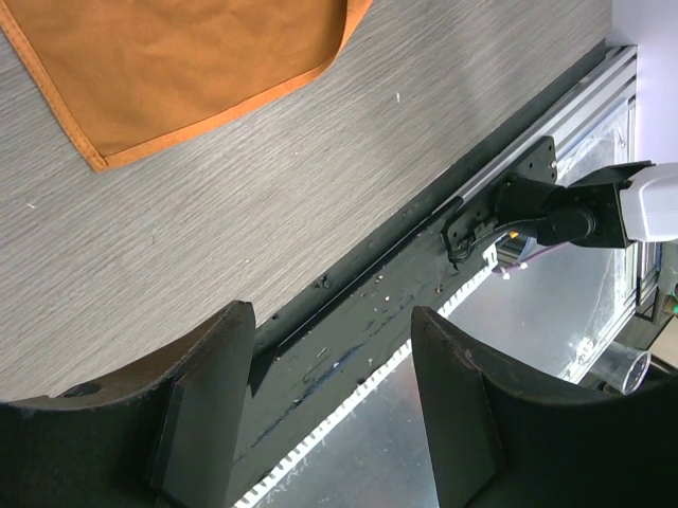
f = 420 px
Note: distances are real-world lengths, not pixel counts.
Q: Calculate the distance from the spot at pixel <167, 275> to the spot at pixel <568, 298>. Reply in plain English.
A: approx 64.7 centimeters
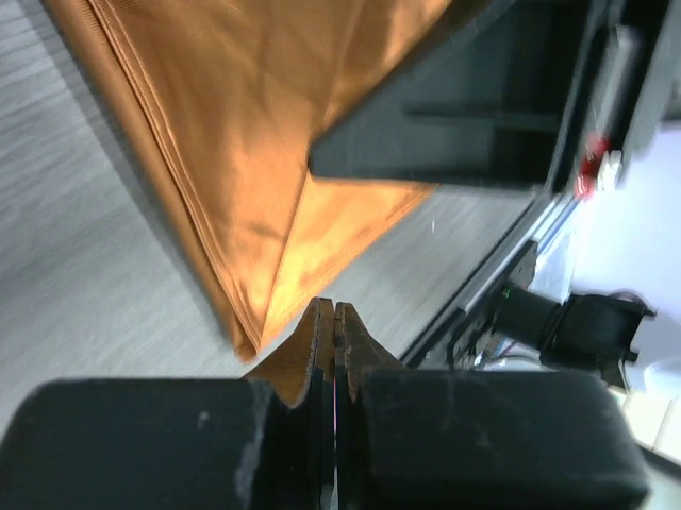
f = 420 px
Q: Calculate the distance from the spot at pixel <563, 126> to the spot at pixel <352, 36>. Reply in plain English.
A: approx 12.5 centimeters
